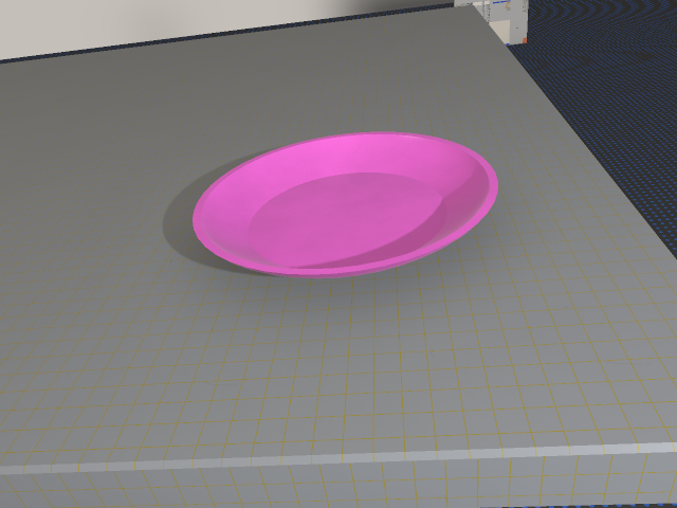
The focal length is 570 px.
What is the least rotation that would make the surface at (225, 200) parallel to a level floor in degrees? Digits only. 39
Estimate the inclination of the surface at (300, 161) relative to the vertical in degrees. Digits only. 53
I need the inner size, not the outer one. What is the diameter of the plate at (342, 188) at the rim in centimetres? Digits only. 15.2
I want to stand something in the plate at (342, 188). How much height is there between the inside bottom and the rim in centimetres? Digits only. 1.7
